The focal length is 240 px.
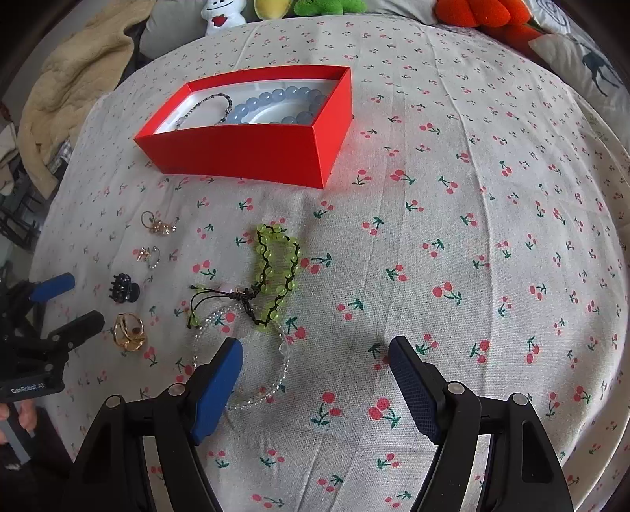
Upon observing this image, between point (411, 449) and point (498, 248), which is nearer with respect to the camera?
point (411, 449)

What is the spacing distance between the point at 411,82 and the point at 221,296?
0.988 ft

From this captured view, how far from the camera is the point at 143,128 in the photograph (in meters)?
0.152

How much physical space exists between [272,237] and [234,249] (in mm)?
27

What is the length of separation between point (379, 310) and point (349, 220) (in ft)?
0.193

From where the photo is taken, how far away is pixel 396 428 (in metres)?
0.101

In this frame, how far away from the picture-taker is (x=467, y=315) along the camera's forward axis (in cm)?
11.9

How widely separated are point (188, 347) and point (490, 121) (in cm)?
34.2

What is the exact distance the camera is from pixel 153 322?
144 mm

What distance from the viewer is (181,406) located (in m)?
0.064

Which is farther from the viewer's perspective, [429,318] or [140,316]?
[140,316]

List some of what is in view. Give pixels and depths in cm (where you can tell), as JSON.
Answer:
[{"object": "thin beaded bracelet", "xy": [204, 108]}, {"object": "clear bead bracelet", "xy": [260, 394]}, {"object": "blue bead bracelet", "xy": [276, 106]}, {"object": "cherry-print bedspread", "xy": [473, 236], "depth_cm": 13.3}, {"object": "green bracelet", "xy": [276, 267]}, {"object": "red box", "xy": [251, 149], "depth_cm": 14.0}]

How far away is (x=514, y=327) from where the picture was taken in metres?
0.112

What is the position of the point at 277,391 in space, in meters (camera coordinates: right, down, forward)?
(-0.021, 0.060, 0.117)

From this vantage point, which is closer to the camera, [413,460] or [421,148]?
[413,460]

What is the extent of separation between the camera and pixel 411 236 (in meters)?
0.139

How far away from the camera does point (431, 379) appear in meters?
0.077

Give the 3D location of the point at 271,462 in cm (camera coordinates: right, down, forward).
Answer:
(-2.3, 9.7, 9.8)
